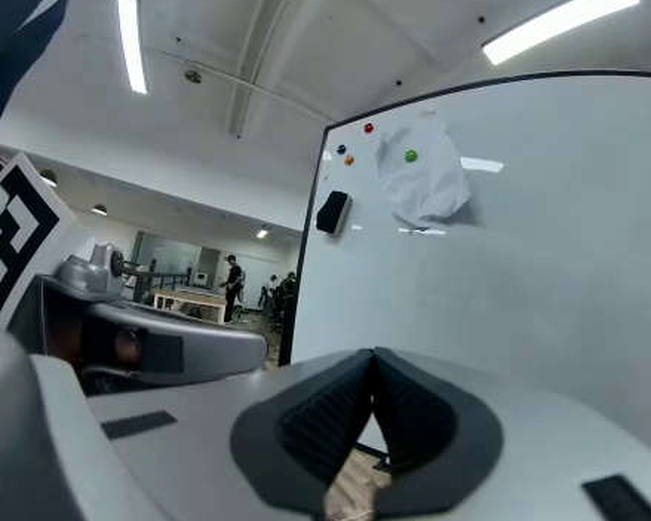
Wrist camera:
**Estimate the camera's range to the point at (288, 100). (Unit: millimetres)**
around 2141 mm

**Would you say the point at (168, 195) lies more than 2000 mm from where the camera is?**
yes

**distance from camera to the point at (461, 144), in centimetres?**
around 40.2 cm

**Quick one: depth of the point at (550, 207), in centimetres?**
around 27.1 cm

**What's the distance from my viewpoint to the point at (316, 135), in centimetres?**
around 328.1 cm

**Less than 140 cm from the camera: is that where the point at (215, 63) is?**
no

